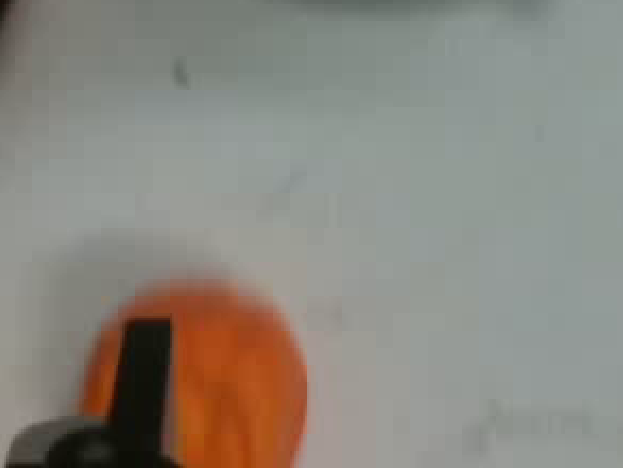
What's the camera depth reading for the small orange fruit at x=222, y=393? 0.312 m
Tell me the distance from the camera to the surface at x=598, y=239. 0.350 m
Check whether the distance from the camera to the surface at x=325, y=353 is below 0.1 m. no
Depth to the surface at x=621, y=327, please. 0.351 m
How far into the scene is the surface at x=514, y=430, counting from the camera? 0.353 m
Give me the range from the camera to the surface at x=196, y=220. 0.353 m
